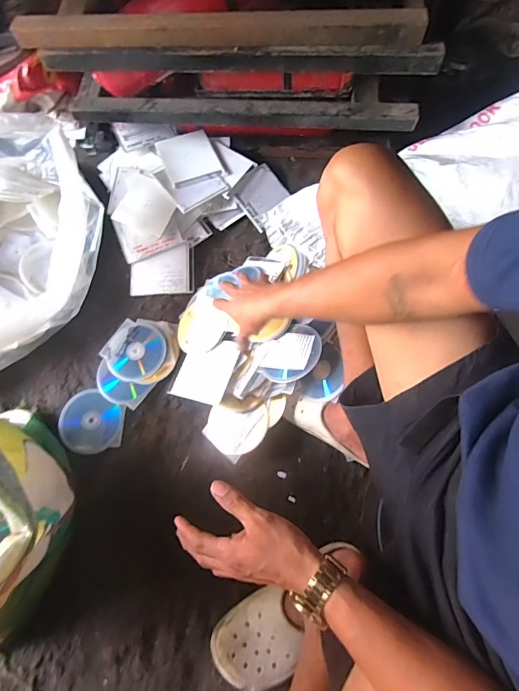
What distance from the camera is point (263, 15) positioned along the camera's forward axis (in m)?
0.587

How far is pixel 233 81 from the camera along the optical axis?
0.758 m

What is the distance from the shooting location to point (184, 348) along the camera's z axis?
791 millimetres

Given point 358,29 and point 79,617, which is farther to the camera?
point 79,617

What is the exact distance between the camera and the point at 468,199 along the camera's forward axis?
2.526 ft

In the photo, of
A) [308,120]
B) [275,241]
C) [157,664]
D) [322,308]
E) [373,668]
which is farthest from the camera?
[275,241]

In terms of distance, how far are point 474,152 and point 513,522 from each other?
71.2 centimetres

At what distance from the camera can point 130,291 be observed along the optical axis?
2.789 ft

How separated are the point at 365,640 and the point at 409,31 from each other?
31.16 inches

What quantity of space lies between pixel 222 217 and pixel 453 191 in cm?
47.6

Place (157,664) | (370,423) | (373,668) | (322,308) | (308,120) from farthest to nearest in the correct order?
(308,120)
(157,664)
(370,423)
(322,308)
(373,668)

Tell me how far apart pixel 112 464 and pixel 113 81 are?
745mm

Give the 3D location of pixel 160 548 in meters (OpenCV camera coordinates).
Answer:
(-0.168, 0.334, 0.707)

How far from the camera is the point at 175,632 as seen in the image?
673 mm

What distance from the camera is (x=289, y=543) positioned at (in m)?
0.432

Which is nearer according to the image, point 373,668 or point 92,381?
point 373,668

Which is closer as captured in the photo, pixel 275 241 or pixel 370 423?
pixel 370 423

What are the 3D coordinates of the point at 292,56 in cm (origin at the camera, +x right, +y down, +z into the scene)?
(5.7, -49.3, 62.8)

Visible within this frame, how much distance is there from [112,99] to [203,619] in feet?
3.179

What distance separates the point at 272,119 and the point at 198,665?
0.944 meters

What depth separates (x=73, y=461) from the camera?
0.732 m

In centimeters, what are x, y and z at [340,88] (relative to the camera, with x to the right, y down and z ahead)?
(16.3, -52.1, 75.7)

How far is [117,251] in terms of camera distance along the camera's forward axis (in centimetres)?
85.0
